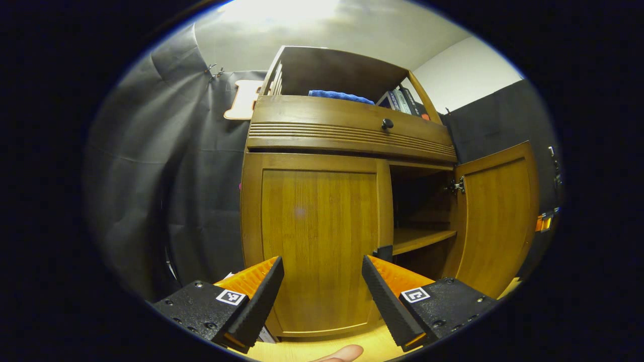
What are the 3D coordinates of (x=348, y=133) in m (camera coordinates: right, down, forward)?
(0.051, -0.105, 0.281)

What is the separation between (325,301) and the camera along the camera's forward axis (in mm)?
222

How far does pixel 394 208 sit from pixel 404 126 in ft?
1.381

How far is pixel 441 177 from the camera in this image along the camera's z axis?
1.294ft

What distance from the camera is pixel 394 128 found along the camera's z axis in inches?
12.08

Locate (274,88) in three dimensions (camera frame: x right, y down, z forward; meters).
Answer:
(-0.150, -0.356, 0.426)

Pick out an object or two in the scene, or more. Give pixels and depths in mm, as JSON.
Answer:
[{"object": "shelf", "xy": [420, 238], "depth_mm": 341}, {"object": "drawer knob", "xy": [387, 123], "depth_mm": 285}, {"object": "wooden shoe cabinet", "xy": [347, 151], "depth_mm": 276}, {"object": "blue cloth", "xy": [339, 95], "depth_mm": 332}]

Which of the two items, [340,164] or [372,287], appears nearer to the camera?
[372,287]

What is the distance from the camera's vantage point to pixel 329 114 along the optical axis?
11.14 inches

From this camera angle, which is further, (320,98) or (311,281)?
(320,98)

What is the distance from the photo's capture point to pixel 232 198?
0.556 m

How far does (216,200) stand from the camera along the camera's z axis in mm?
531

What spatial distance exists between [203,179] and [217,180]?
0.063m

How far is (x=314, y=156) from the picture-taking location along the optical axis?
0.857ft

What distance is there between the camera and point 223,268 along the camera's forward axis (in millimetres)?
484

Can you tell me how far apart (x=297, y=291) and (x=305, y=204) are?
17.9 centimetres

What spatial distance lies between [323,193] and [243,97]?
0.704 metres

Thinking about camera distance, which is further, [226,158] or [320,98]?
[226,158]
